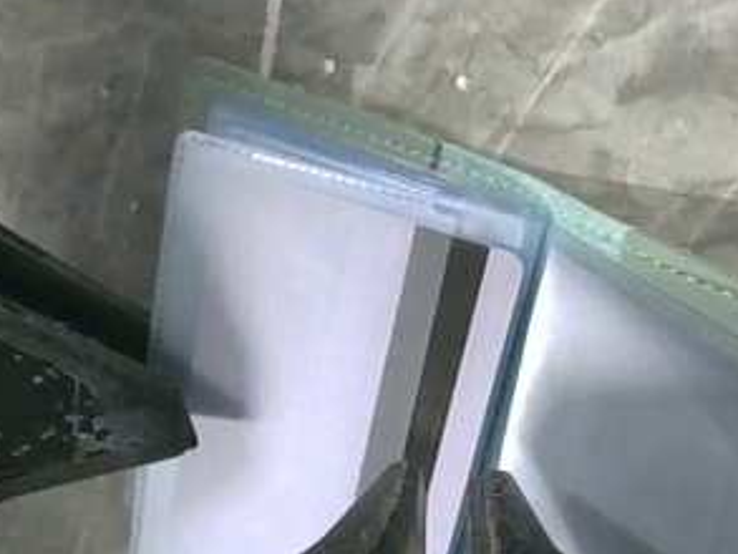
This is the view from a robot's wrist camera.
**How far does the surface at (x=678, y=464) lie from the point of view of this shot? Reply in plain English.**
Its depth is about 14.4 cm.

**Camera-to-surface at (x=439, y=527) range? Reply in plain English.**
Roughly 17.4 cm from the viewpoint.

**Which is farther away in this picture, the surface at (x=134, y=139) or the surface at (x=520, y=134)? Reply in plain English.**
The surface at (x=134, y=139) is deeper.

**Where along the depth axis is the surface at (x=11, y=6), counting from the camera? Reply in plain English.**
About 24.0 cm from the camera.

**Distance of the surface at (x=11, y=6) relative to the surface at (x=661, y=66)? Reply in plain English.**
I get 15.6 cm.

**I need to know which is nearer the camera, the surface at (x=661, y=66) or the surface at (x=76, y=16). Reply in plain English.**
The surface at (x=661, y=66) is closer.

